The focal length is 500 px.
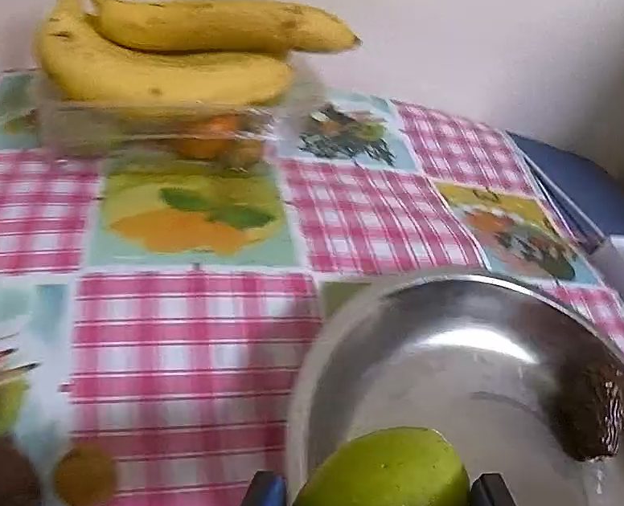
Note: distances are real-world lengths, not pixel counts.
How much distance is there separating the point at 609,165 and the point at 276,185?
1.663 feet

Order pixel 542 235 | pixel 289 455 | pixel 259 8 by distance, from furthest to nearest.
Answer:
pixel 542 235, pixel 259 8, pixel 289 455

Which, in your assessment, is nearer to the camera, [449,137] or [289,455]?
[289,455]

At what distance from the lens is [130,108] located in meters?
0.263

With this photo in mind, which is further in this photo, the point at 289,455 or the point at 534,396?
the point at 534,396

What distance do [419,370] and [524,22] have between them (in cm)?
39.2

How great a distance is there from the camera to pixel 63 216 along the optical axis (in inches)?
10.21

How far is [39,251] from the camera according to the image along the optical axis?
0.237 meters

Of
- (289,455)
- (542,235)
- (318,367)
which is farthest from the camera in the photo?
(542,235)

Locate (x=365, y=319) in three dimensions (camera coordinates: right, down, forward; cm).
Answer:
(2.5, 3.1, 22.7)

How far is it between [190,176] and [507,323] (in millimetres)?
218

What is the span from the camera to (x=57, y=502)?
0.160 metres

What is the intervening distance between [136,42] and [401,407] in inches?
10.84

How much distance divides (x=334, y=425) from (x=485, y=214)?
0.786 ft

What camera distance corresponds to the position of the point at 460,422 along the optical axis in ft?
0.768

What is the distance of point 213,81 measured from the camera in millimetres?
286

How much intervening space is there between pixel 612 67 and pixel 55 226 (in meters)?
0.577

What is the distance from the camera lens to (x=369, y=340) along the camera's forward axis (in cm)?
23.2

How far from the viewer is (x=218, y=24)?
0.975 ft

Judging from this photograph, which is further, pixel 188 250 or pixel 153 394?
pixel 188 250

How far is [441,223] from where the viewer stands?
0.340m

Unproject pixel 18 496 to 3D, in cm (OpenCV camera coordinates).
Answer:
(-10.8, 7.9, 13.8)

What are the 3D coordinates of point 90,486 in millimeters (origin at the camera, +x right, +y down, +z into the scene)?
(-84, 80, 154)
